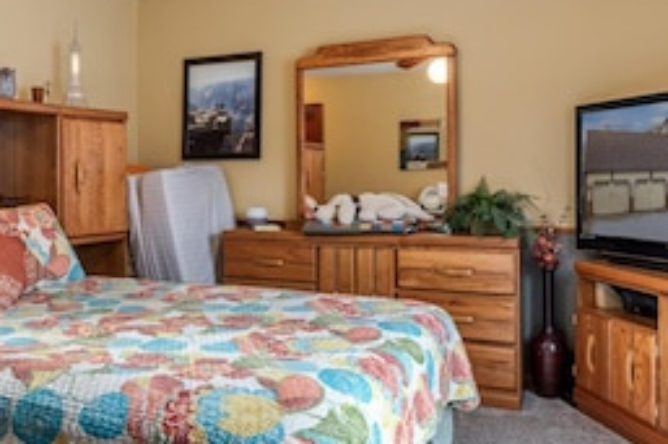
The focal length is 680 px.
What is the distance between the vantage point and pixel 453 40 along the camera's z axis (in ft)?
13.3

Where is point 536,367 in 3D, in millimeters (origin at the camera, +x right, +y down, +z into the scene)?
(987, 742, 3864)

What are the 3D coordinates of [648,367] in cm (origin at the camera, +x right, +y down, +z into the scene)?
(124, 59, 316)

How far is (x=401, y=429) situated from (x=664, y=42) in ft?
8.98

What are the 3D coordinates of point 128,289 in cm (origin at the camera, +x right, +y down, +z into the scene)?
(-92, 30, 290)

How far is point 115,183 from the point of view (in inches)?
150

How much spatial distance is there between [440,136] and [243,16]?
1502 millimetres

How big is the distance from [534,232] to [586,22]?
3.72 ft

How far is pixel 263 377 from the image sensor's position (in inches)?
65.9

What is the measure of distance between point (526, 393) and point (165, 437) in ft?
9.21

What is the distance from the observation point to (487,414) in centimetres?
356

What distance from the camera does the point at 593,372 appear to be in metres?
3.55

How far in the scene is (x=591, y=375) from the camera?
3.57 metres

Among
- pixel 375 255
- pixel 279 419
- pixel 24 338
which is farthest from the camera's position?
pixel 375 255

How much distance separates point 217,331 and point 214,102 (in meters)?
2.59

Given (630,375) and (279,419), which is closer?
(279,419)

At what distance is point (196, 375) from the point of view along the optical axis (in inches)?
65.8

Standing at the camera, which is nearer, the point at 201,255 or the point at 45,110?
the point at 45,110

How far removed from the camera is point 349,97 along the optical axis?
4.20 meters

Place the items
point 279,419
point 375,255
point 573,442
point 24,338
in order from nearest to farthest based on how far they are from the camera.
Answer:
point 279,419
point 24,338
point 573,442
point 375,255

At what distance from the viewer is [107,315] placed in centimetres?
238

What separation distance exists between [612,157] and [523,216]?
571mm
